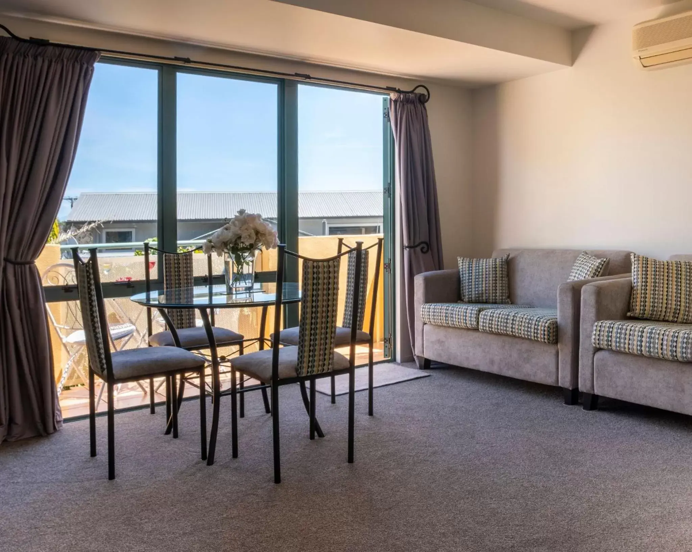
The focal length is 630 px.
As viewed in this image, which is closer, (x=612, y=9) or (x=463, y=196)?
(x=612, y=9)

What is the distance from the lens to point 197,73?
164 inches

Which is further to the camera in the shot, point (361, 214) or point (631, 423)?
point (361, 214)

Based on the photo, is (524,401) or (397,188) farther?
(397,188)

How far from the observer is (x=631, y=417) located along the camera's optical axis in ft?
11.6

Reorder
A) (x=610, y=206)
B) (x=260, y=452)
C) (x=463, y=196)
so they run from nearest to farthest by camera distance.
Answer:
1. (x=260, y=452)
2. (x=610, y=206)
3. (x=463, y=196)

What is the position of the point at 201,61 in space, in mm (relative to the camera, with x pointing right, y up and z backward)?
(-923, 1373, -4055)

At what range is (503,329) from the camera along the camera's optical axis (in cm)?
410

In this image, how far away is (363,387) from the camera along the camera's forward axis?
4.23 metres

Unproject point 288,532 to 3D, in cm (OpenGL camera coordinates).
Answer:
(-20, -91, -226)

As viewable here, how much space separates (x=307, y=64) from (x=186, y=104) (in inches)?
37.9

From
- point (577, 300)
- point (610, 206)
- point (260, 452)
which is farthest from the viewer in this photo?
point (610, 206)

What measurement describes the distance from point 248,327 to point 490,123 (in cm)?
269

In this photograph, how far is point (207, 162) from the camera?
14.0 feet

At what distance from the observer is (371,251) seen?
17.6 ft

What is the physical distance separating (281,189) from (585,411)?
8.22 feet

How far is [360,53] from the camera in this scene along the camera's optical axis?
430 centimetres

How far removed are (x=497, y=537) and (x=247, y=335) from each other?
2.71 metres

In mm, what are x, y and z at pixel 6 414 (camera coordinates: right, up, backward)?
(-1768, -720, -3297)

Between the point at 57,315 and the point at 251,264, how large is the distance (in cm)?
134

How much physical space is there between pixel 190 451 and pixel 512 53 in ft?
10.7

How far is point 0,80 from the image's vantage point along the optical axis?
129 inches

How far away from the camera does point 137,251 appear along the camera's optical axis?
13.2 ft
